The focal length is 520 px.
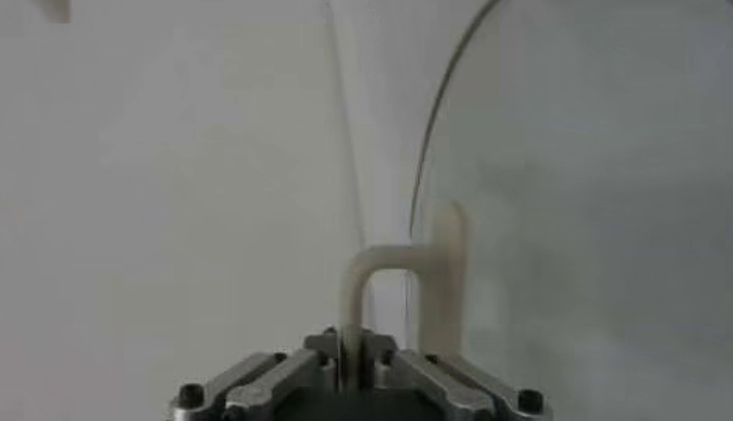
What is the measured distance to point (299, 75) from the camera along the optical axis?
51.0 centimetres

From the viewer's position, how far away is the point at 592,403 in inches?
9.31

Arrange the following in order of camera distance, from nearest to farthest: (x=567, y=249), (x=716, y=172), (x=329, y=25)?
(x=716, y=172) < (x=567, y=249) < (x=329, y=25)

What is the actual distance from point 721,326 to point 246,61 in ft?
1.435

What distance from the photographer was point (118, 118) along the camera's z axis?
0.465 meters

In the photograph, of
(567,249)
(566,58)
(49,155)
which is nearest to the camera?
(566,58)

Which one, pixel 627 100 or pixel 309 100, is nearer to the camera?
pixel 627 100

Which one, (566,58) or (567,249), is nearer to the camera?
(566,58)

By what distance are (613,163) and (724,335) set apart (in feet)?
0.221

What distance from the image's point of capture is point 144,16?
18.40 inches

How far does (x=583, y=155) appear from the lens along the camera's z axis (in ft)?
0.697

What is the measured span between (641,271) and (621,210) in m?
0.023

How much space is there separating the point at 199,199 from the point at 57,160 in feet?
0.438

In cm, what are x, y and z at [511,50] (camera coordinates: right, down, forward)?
(6.6, -7.4, 24.5)

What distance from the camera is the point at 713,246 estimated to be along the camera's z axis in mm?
168

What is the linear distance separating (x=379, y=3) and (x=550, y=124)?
211 mm

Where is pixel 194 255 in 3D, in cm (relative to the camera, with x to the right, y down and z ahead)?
(-16.8, 4.4, 49.0)

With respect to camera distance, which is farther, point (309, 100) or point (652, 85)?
point (309, 100)

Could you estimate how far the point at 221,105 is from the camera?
0.491 meters

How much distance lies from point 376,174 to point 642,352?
0.299 meters

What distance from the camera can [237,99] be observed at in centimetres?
49.5

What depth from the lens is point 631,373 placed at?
21.0cm

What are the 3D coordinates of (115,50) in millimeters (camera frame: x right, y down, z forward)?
(-235, -149, 462)
